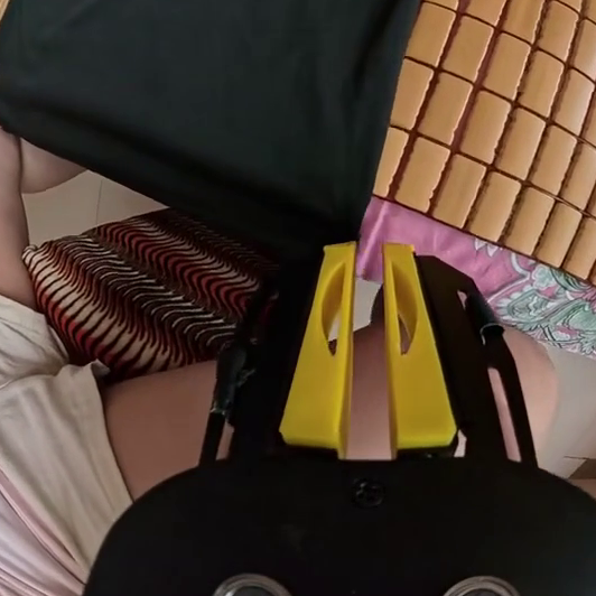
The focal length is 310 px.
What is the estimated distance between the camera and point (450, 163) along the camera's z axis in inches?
6.02

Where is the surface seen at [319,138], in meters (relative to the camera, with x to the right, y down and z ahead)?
(0.010, -0.094, 0.170)

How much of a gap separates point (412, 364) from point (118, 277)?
1.193ft

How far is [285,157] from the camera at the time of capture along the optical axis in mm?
181

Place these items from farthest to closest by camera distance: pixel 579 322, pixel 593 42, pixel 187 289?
1. pixel 187 289
2. pixel 579 322
3. pixel 593 42

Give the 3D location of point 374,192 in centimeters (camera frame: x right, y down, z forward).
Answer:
(4.4, -6.2, 17.2)

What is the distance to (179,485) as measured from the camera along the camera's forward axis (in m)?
0.055

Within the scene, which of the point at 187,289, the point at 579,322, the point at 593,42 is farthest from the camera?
the point at 187,289

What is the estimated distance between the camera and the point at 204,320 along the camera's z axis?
0.343 meters

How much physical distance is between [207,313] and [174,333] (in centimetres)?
5.4

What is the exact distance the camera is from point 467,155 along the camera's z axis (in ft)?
0.488

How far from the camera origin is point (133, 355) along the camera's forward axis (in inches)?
11.14

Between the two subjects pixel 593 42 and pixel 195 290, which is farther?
pixel 195 290

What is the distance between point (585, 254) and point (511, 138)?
0.096 meters

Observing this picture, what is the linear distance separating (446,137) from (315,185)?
0.084 meters

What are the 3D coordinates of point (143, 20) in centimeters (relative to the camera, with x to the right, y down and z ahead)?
(-13.2, -19.6, 16.7)

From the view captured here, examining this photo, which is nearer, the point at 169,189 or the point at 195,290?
the point at 169,189

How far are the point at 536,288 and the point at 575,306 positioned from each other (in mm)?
41

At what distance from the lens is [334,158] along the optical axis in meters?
0.173

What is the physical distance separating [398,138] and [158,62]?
0.593ft

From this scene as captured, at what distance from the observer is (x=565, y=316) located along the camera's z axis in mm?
180

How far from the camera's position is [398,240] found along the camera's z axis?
0.187 meters

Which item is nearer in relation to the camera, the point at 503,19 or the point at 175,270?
the point at 503,19
